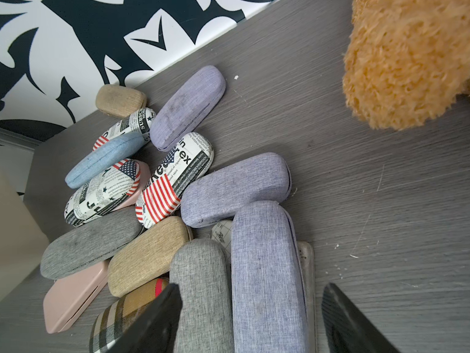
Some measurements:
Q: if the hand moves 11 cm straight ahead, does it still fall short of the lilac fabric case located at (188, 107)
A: Yep
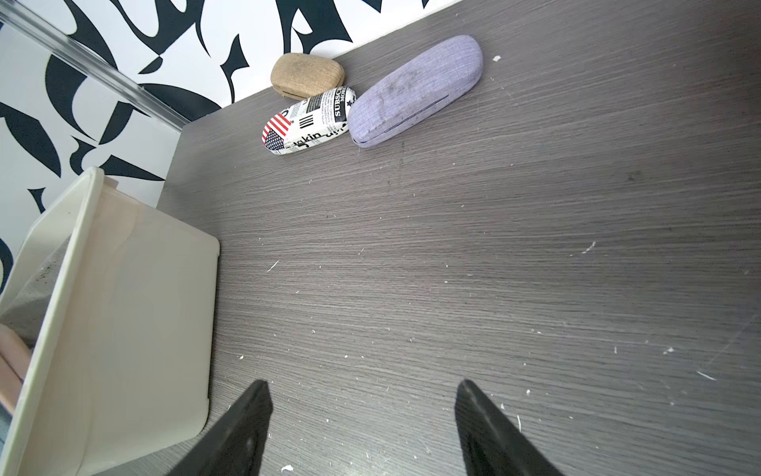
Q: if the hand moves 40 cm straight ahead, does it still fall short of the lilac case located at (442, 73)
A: Nope
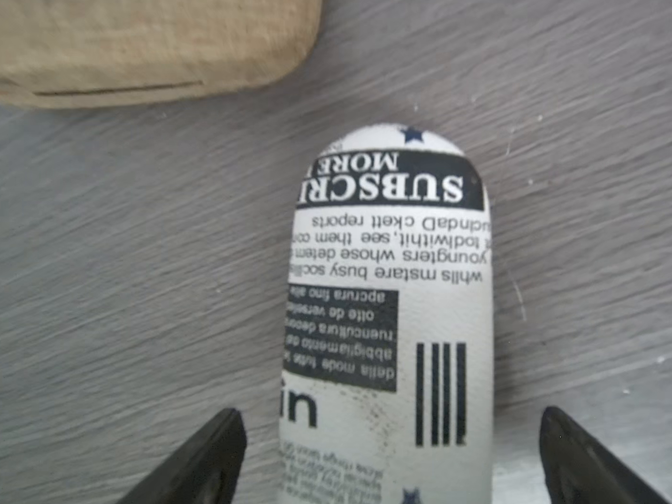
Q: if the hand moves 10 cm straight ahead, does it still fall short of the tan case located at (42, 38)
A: Nope
